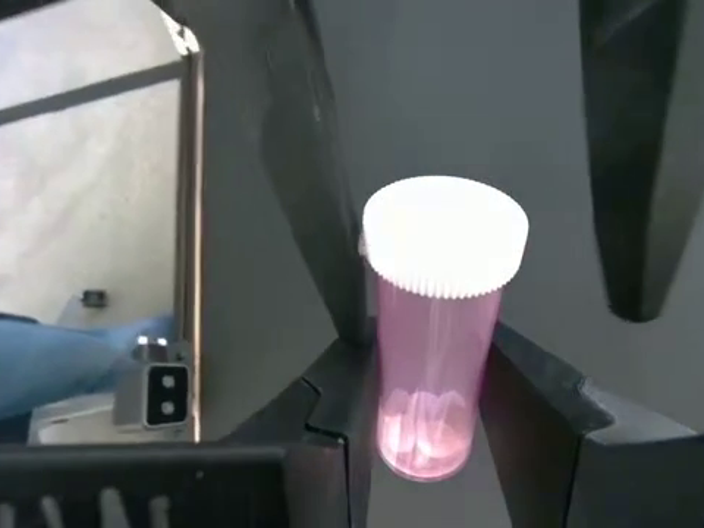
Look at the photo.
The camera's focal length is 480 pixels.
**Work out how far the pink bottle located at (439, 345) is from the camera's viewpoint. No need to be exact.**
It's roughly 77 millimeters from the lens.

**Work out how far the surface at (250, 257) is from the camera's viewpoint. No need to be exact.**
It's roughly 390 millimeters from the lens.

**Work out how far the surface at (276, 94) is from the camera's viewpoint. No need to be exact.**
It's roughly 72 millimeters from the lens.

